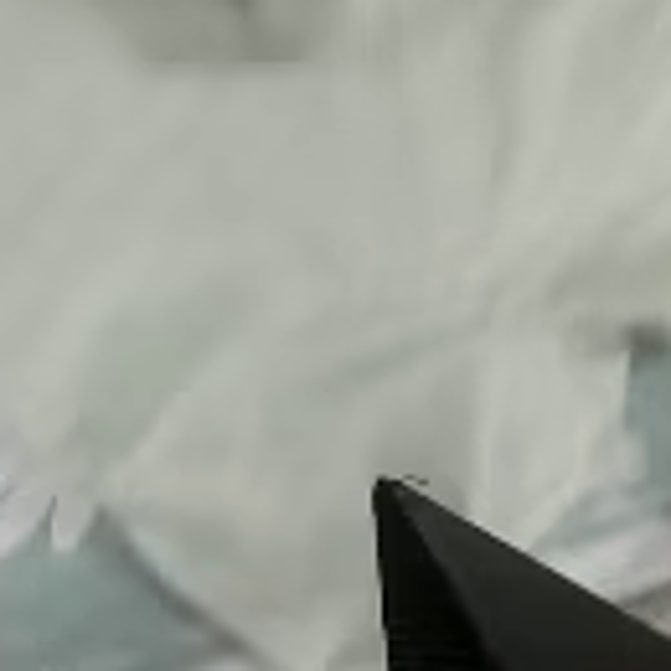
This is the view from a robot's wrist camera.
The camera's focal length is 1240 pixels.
### Measure the surface at column 523, row 348 to the surface at column 157, row 513, straight line. Report lengths in centimeters.
roughly 14.5 centimeters

### Would you say the surface at column 647, row 503 is behind the surface at column 157, row 513, depth-wise, from the camera's view?
yes

### So how far is the surface at column 296, row 652 from the surface at column 647, row 503? Report lengths in centimeters.
roughly 19.0 centimeters

### how far is the surface at column 286, row 54 from the surface at column 565, row 54 in real life
Report lengths in centimeters.
roughly 10.5 centimeters

### Farther one, the surface at column 296, row 652 or the surface at column 565, row 54?
the surface at column 296, row 652

